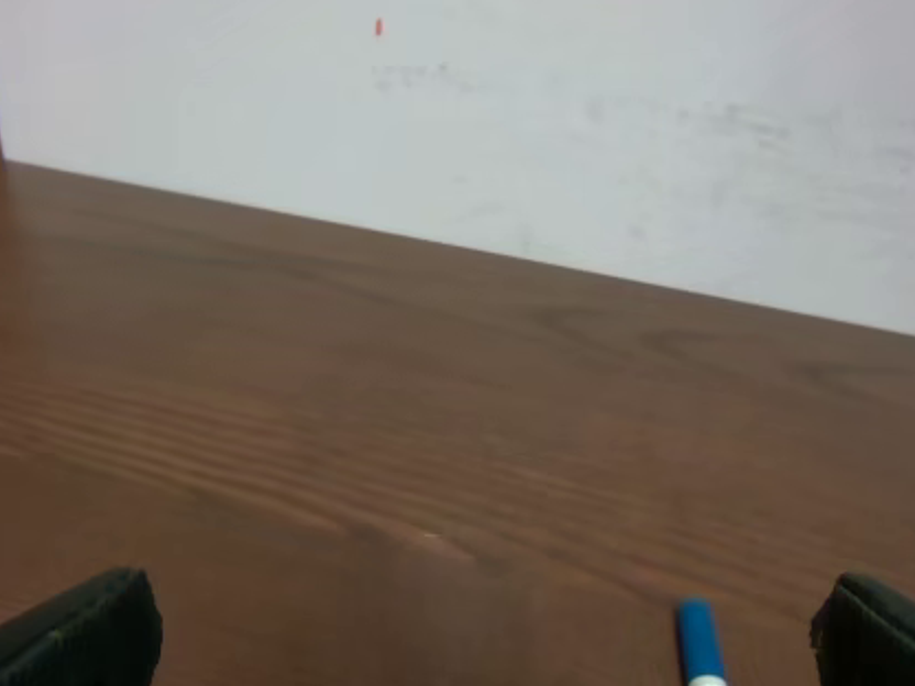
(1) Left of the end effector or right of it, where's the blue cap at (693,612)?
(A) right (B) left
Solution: A
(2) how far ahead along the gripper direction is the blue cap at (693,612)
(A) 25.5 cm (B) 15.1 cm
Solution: B
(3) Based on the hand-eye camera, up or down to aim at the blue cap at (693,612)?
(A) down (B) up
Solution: A
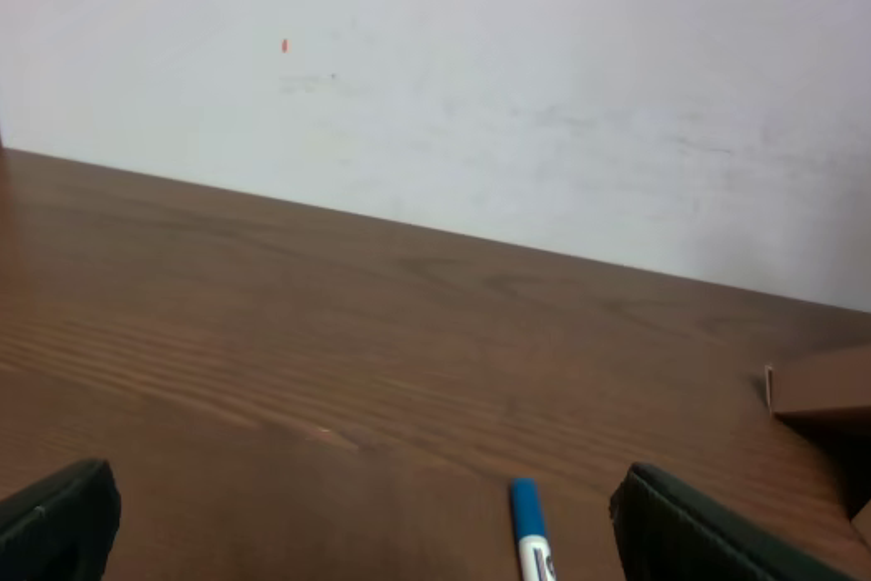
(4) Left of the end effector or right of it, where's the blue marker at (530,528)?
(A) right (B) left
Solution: A
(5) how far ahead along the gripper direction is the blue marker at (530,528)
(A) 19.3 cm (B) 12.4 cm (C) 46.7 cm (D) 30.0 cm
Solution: B
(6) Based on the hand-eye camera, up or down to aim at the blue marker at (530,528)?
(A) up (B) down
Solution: B
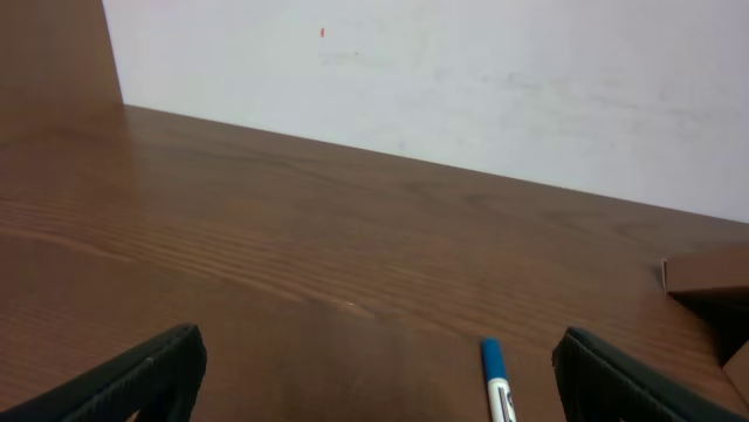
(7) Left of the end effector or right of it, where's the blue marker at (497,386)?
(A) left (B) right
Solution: B
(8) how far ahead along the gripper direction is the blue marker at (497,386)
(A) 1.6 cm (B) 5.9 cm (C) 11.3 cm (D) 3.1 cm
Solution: C
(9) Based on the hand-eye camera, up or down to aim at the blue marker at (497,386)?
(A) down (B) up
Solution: A
